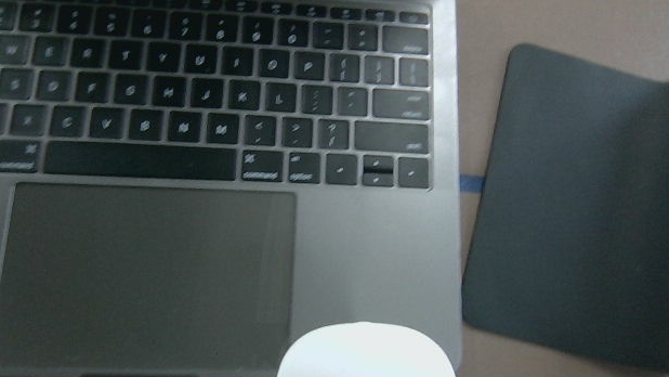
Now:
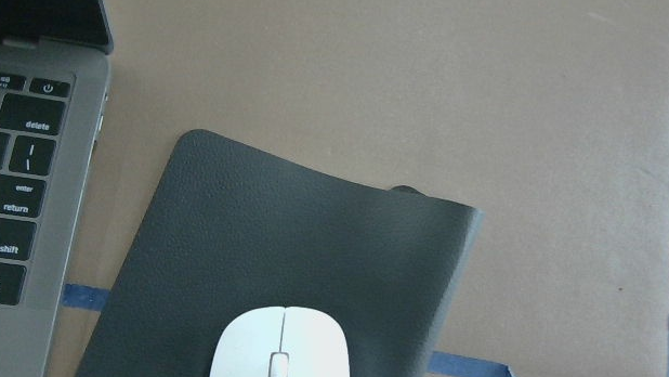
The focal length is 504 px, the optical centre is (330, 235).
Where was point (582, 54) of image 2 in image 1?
out of view
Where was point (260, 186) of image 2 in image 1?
[578, 87]
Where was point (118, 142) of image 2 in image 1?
[465, 59]
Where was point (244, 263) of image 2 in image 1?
[578, 148]
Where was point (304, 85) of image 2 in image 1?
[594, 3]
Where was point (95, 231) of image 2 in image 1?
[464, 130]
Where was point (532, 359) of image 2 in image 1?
out of view
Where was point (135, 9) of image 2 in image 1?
out of view
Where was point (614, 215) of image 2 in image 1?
out of view
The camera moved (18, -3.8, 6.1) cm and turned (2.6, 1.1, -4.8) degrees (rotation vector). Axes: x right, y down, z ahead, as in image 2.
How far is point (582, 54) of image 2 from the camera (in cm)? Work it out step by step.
Match in image 1: out of view, so can't triangulate
Estimated depth ~ 28.3 cm
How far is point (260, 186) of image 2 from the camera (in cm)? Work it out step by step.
Match in image 1: (578, 87)
Lens distortion: small
Corrected for the turn = (578, 87) rotated by (-2.6, -1.1, 4.8) degrees = (574, 133)
Disparity in x = 574 - 260 = 314 px
Pixels from centre = 574 - 330 = 244 px
Depth = (focal length * move right - pixels from centre * move ahead) / disparity = (504 * 18 - 244 * 6.1) / 314 = (9072 - 1488.4) / 314 = 7583.6 / 314 = 24.2 cm
